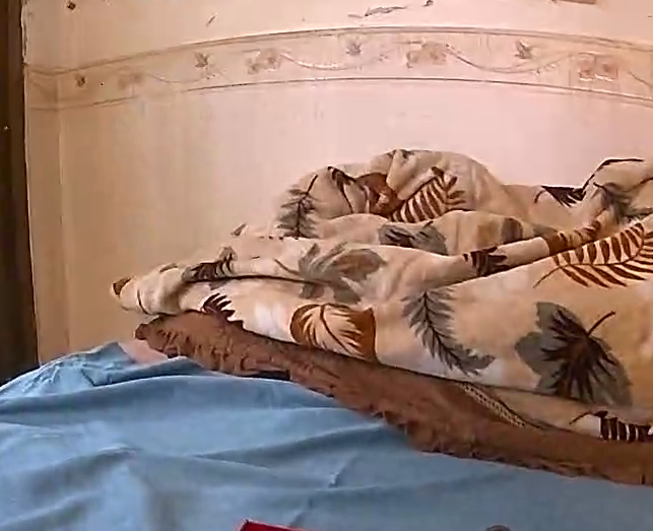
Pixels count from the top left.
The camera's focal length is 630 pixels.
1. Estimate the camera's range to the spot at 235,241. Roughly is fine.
about 100cm
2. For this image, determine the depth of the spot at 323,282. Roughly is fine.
about 84cm
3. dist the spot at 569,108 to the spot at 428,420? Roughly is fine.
about 59cm
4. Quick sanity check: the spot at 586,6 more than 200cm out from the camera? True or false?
false
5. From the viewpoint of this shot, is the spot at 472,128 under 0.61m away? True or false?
false
